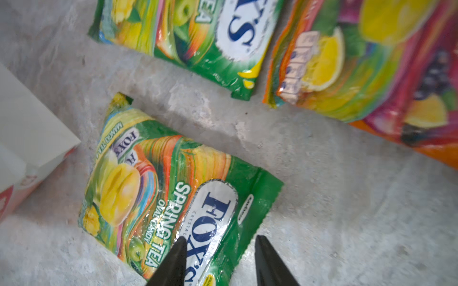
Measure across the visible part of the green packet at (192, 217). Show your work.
Physical size ≈ 14.0 cm
Endpoints: (94, 165), (247, 246)
Apparent size = √((247 − 94)² + (246 − 165)²) = 173 px
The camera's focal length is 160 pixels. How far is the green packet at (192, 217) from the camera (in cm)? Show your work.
Distance = focal length × physical size ÷ apparent size = 160 × 14.0 ÷ 173 = 12.9 cm
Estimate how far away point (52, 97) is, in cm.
19.1
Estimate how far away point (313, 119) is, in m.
0.122
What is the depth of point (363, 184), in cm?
11.5
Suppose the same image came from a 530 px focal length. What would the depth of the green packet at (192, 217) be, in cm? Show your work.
Distance = focal length × physical size ÷ apparent size = 530 × 14.0 ÷ 173 = 42.9 cm
